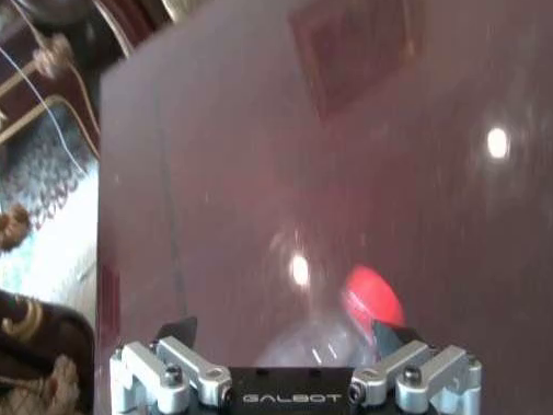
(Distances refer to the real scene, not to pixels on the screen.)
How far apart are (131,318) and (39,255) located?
1.20 metres

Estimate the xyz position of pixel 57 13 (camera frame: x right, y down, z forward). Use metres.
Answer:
(-0.563, -0.374, 0.888)

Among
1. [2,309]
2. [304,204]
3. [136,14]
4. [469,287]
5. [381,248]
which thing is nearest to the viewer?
[469,287]

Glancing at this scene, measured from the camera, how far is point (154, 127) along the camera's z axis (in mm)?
455

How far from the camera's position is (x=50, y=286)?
117.2 centimetres

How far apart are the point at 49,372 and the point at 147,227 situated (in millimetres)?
582

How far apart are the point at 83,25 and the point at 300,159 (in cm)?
88.3

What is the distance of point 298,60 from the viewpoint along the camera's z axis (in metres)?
0.40

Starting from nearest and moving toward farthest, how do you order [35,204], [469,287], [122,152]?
[469,287] < [122,152] < [35,204]

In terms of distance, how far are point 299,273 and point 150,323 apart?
142mm

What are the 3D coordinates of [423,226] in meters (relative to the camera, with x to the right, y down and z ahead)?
(0.107, 0.010, 0.262)

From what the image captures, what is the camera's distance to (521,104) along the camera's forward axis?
0.28 m

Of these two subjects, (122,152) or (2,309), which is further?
(2,309)

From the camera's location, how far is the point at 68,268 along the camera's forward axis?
118.6 centimetres

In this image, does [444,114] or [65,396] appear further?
[65,396]

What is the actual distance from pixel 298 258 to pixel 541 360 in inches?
6.33

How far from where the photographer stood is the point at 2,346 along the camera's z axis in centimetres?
67.3

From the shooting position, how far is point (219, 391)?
12.1cm

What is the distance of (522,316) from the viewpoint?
0.21 meters

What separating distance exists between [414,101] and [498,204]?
0.10m

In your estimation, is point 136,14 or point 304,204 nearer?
point 304,204

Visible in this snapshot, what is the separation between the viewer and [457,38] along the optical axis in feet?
1.08

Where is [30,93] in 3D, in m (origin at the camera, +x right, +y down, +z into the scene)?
(-0.744, -0.258, 1.039)
